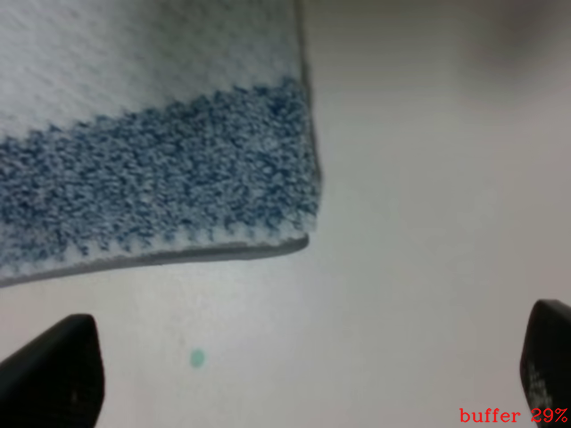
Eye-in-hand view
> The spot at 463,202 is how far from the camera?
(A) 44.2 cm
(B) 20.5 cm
B
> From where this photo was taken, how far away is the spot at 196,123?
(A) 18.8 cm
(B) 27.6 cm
A
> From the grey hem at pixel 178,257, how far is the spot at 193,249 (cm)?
0.7 cm
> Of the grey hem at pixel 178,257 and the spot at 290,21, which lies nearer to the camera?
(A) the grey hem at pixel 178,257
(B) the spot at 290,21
B
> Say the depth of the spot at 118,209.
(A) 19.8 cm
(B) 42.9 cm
A
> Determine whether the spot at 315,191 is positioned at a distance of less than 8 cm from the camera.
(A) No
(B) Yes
A
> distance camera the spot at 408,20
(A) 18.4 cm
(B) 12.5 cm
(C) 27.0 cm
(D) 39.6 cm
A
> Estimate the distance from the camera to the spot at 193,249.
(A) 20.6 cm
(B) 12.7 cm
A
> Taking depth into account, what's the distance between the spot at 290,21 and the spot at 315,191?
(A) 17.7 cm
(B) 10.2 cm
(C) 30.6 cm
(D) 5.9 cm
D
